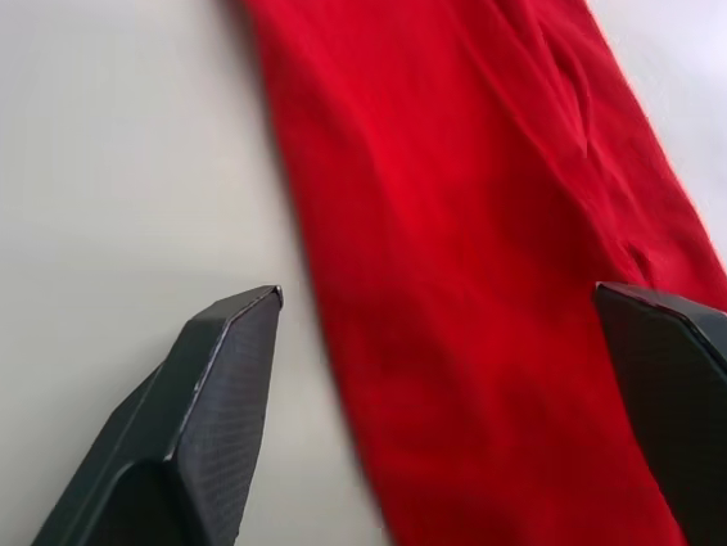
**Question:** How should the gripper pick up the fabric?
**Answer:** Pinch a raised fold gently.

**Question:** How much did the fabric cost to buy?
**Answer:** Can't tell from the photo.

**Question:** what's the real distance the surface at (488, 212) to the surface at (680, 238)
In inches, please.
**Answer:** 3.6 in

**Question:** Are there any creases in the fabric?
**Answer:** Yes, there are some creases towards the upper right.

